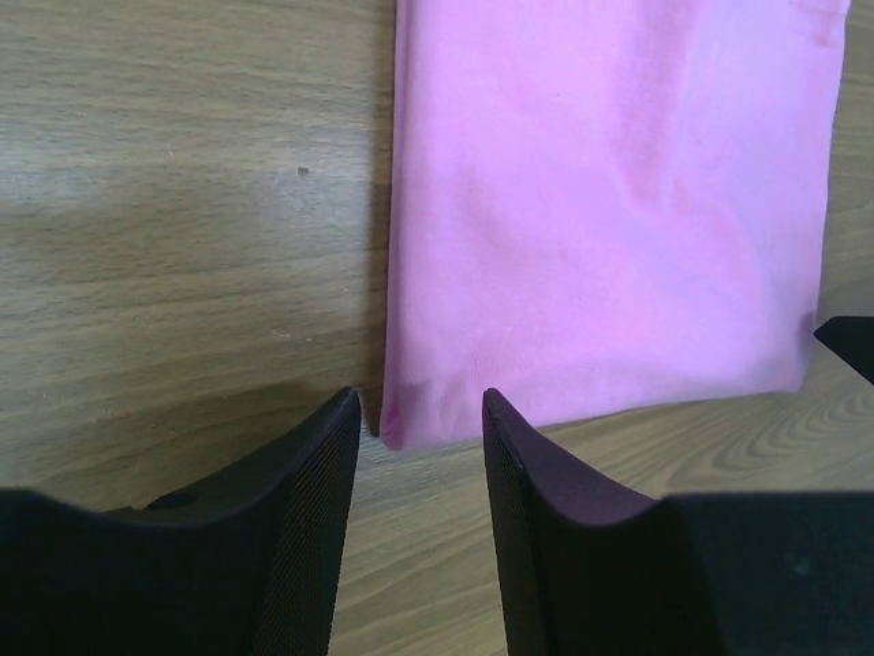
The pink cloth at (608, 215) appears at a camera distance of 19 cm.
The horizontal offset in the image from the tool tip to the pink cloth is 7 cm to the right.
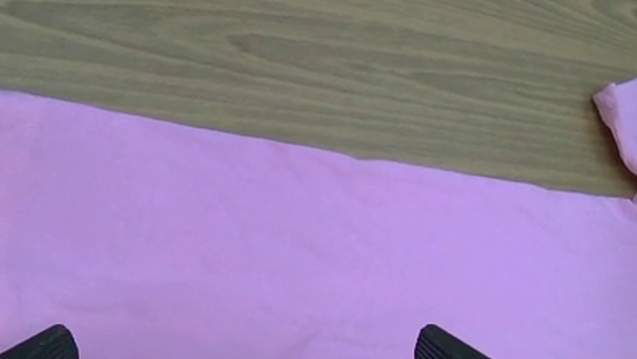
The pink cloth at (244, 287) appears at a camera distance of 33 cm.
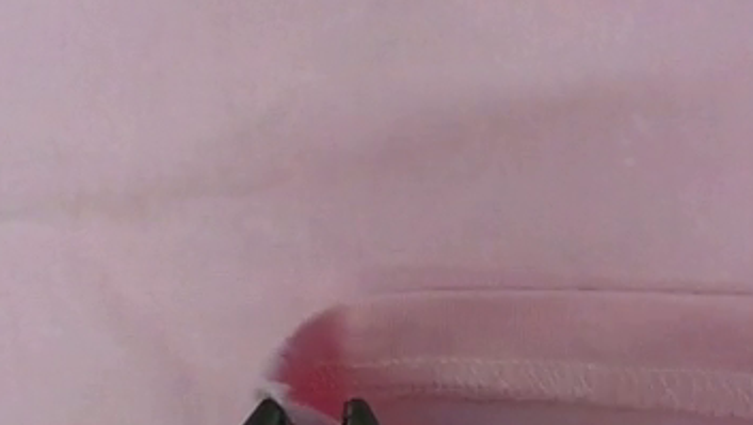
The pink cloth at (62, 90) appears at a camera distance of 19 cm.
